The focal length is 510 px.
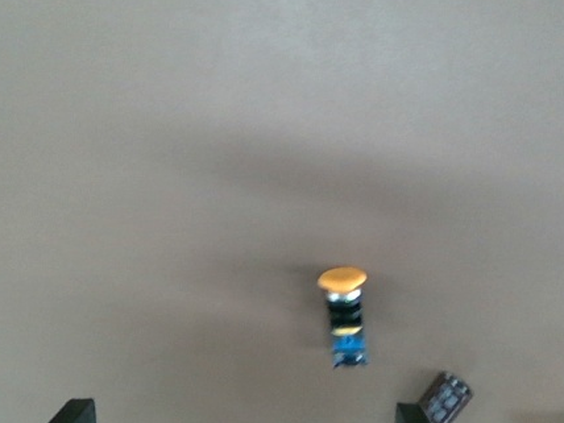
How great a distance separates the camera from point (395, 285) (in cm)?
44.2

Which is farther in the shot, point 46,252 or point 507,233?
point 46,252

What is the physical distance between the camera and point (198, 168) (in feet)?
1.420

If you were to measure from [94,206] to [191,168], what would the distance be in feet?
0.314

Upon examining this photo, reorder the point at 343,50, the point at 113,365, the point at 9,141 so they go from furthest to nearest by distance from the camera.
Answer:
the point at 113,365, the point at 9,141, the point at 343,50

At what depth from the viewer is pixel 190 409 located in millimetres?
488

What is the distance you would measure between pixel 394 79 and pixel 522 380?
0.951 feet

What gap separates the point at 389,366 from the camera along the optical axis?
1.509 feet

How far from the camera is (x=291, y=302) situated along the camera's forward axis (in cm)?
45.4

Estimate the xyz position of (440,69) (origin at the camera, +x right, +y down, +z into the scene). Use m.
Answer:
(0.123, -0.110, 0.398)

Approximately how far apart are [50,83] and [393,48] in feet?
0.922

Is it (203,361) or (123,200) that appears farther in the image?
(203,361)

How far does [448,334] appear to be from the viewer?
1.469 ft

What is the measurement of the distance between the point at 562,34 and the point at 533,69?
0.101 feet

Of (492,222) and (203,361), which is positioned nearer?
(492,222)

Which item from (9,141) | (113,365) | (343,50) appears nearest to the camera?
(343,50)

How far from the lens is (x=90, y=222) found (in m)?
0.452

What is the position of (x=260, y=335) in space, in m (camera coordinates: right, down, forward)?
(-0.020, 0.114, 0.464)

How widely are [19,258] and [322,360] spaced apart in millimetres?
294

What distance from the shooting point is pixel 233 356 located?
0.471 metres

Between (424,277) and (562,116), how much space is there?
0.548 ft

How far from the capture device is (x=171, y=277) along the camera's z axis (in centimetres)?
45.8

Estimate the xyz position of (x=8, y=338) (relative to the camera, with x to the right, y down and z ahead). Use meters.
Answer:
(-0.265, 0.123, 0.487)
